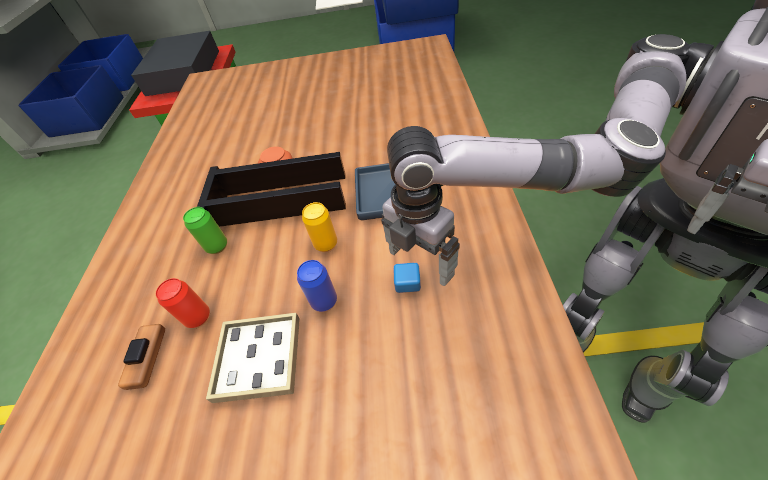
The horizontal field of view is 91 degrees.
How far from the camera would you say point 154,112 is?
2.004m

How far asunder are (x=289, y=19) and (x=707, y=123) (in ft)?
14.787

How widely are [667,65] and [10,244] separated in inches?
129.22

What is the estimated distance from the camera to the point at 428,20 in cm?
292.1

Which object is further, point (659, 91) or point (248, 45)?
point (248, 45)

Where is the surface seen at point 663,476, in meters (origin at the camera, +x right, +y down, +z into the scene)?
(0.914, 0.774, 1.238)

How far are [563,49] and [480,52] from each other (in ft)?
2.139

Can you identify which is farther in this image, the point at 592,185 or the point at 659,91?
the point at 659,91

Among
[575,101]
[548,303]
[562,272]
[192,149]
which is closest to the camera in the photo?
[548,303]

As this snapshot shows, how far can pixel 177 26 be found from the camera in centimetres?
417.2

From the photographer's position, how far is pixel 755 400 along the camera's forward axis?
4.409 feet

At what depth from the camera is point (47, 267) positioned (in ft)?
7.152

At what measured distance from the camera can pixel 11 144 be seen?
285.7 centimetres

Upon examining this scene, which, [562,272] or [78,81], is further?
[78,81]

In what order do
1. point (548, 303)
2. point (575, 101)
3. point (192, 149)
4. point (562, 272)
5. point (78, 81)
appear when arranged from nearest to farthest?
1. point (548, 303)
2. point (192, 149)
3. point (562, 272)
4. point (575, 101)
5. point (78, 81)

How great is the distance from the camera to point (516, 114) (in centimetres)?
258.0

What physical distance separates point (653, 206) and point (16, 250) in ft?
10.501

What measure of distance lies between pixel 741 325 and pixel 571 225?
1102mm

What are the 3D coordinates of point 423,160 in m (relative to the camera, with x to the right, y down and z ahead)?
(0.045, -0.090, 0.429)

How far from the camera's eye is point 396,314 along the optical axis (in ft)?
2.547

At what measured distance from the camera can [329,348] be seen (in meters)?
0.746

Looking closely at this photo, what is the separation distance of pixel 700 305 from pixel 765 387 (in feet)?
1.124

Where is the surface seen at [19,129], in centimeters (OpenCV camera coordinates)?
(-271.4, -82.3, 281.8)
